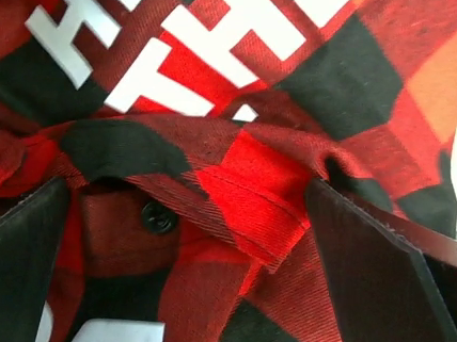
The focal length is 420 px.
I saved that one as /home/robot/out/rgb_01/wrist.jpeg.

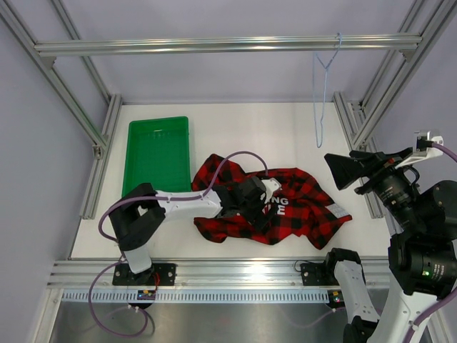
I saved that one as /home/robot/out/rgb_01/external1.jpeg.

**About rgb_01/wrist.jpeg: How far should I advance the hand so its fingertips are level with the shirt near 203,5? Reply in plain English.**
34 millimeters along the approach axis.

